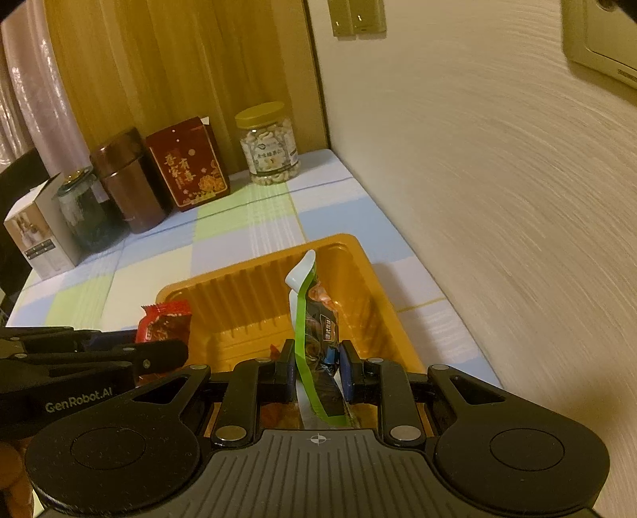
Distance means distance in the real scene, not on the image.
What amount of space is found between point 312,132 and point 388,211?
0.964ft

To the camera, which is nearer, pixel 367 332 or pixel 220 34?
pixel 367 332

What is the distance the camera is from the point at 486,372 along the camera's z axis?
233 mm

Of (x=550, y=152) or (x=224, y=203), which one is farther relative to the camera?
(x=224, y=203)

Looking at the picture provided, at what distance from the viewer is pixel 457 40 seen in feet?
0.472

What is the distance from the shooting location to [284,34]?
42.3cm

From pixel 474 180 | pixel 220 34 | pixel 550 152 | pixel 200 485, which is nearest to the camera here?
pixel 200 485

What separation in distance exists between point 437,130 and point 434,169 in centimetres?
4.1

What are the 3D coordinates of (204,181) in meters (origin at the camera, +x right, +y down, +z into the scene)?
(-0.206, -0.173, 0.500)

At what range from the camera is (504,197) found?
0.564 feet

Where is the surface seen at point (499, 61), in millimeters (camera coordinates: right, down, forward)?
(111, -131, 120)

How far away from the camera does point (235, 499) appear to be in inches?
1.51

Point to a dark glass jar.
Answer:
[85,210]

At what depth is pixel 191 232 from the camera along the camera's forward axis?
18.77 inches

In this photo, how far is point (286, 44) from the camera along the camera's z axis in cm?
43.9

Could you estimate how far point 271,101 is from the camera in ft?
1.688

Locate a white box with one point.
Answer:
(38, 238)

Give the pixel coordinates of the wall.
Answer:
(498,199)

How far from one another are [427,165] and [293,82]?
39.0 centimetres

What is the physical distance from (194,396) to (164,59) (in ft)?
1.959
